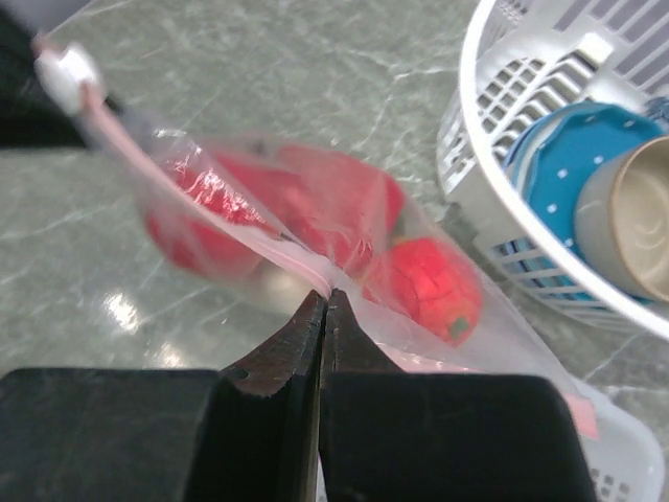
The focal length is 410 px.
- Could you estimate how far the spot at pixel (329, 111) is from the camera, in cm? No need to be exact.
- About 48 centimetres from the camera.
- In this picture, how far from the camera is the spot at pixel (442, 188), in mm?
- That's 467 millimetres.
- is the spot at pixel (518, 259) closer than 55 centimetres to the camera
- Yes
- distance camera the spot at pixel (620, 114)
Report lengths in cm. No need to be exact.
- Roughly 39 centimetres.
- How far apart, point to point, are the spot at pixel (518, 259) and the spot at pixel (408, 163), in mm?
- Best guess: 167 millimetres.
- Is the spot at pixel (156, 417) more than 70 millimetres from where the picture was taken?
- No
